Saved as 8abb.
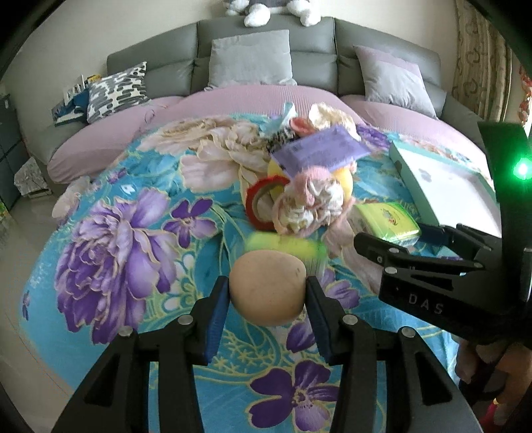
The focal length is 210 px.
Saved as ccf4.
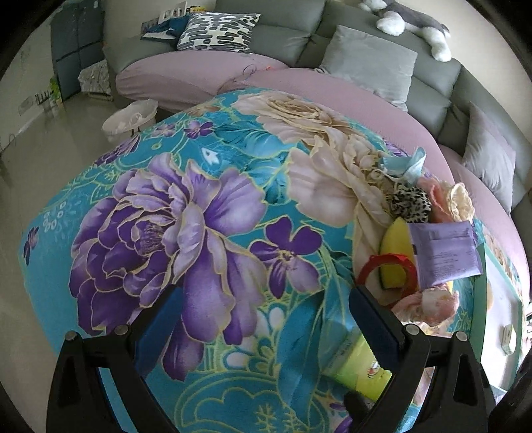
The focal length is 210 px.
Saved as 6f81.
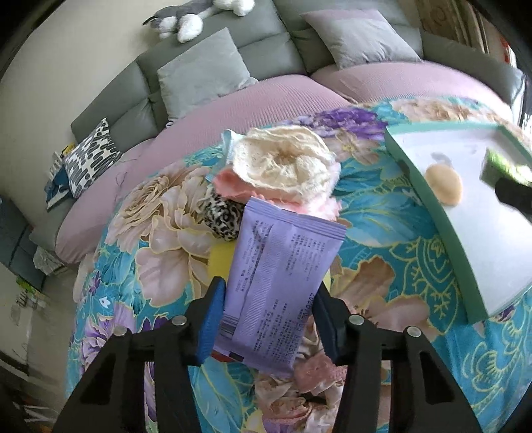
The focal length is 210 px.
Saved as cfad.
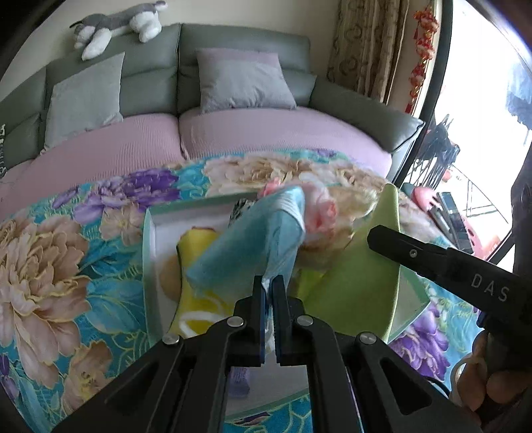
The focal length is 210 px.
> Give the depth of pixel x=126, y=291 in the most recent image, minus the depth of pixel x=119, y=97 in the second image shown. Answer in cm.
-54.4 cm
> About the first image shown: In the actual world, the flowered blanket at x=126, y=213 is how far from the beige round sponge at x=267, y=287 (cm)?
22.4 cm
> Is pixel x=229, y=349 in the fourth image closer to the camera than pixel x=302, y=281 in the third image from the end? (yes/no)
Yes
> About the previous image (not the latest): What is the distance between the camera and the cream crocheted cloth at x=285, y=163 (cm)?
16.6 cm
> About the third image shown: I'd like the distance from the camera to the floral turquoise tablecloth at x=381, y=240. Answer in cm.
15.8 cm
